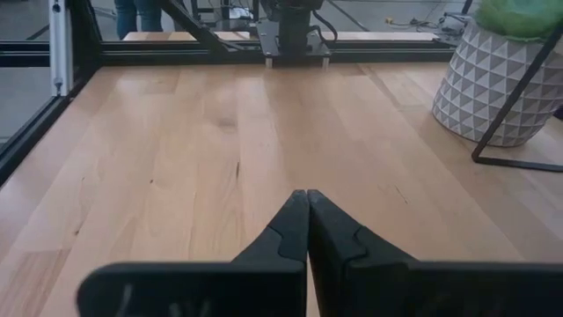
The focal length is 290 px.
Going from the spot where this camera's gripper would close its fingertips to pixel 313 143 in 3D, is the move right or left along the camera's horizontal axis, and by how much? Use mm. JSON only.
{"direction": "right", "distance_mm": 30}

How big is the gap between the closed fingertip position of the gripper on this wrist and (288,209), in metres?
0.025

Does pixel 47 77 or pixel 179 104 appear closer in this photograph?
pixel 179 104

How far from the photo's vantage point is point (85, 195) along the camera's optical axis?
10.66 inches

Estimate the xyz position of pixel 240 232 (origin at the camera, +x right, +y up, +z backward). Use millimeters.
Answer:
(-35, -66, -249)

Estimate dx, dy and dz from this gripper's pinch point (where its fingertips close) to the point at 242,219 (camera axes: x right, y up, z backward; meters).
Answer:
(-0.045, -0.039, -0.150)

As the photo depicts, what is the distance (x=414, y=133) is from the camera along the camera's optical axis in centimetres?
37.8

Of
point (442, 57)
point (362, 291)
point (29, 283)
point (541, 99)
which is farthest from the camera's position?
point (442, 57)

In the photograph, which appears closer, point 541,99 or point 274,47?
point 541,99

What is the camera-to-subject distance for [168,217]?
25.6cm

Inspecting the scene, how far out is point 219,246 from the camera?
0.779 feet

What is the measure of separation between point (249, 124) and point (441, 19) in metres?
4.156

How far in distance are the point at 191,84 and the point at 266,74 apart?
128 millimetres

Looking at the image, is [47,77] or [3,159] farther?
[47,77]

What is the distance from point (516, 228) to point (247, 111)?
32.8cm

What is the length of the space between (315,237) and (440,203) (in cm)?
25.2

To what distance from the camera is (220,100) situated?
16.45 inches

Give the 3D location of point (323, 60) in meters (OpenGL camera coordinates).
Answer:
(0.078, 0.177, -0.521)

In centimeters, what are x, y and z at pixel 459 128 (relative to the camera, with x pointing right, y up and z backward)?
(23.4, 3.7, -36.9)

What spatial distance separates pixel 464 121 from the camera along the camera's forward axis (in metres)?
0.360

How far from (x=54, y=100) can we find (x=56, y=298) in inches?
12.30

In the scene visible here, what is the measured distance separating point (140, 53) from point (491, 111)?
53.3 centimetres

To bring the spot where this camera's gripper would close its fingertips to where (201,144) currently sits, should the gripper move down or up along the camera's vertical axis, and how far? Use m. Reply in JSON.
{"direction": "up", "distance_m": 0.033}

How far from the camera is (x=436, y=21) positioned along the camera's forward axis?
350.3cm

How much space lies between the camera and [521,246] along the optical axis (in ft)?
0.822

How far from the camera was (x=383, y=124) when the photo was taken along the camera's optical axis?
38.9cm

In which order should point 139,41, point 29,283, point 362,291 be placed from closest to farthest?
point 362,291 → point 29,283 → point 139,41
